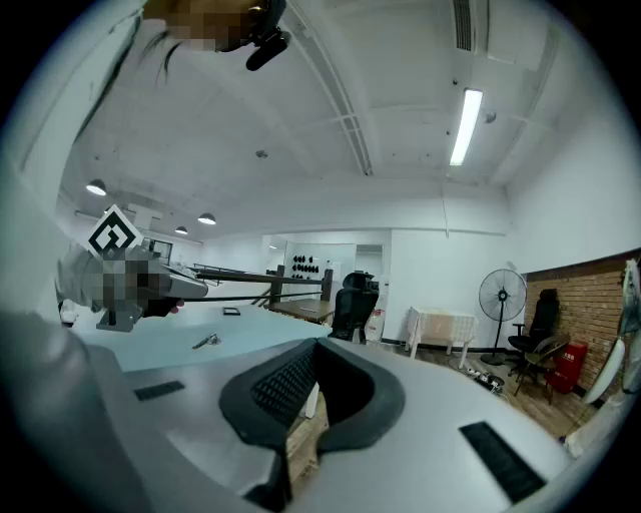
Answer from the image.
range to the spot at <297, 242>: 19 feet
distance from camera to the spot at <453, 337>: 5 feet
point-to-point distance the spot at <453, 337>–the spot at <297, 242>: 17 feet
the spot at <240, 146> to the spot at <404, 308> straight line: 14 feet
